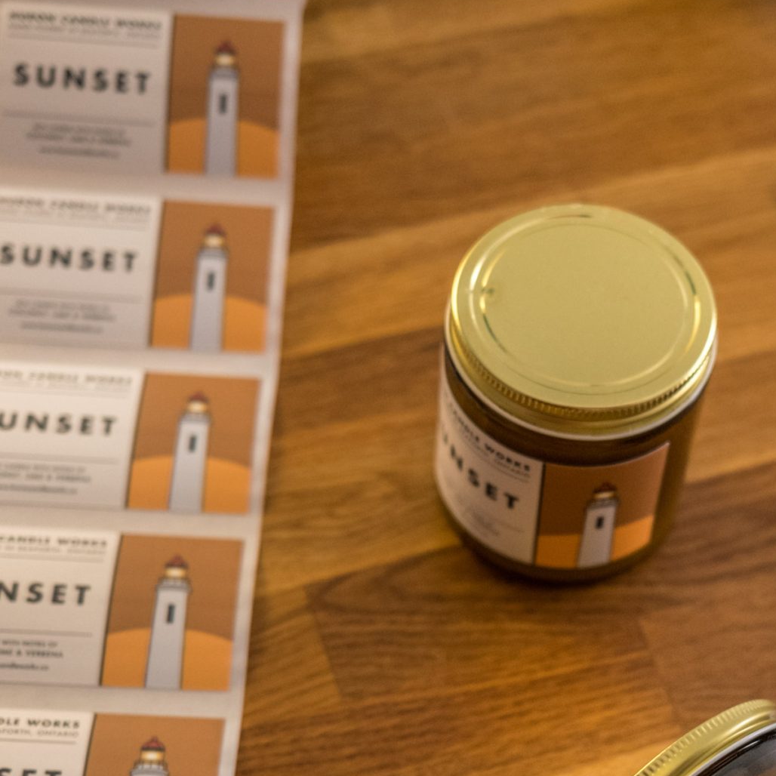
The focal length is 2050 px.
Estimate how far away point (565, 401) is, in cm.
50.6
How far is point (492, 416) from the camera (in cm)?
51.7
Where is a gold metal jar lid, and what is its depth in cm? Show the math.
Location: (583, 321)
Opposite edges: (450, 301), (716, 342)
Apparent size = √((716 - 450)² + (342 - 301)²) = 269 px
Physical size ≈ 6.8 cm
Distance from the camera = focal length × physical size / apparent size = 2050 × 6.8 / 269 = 51.8 cm
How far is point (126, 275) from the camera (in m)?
0.61
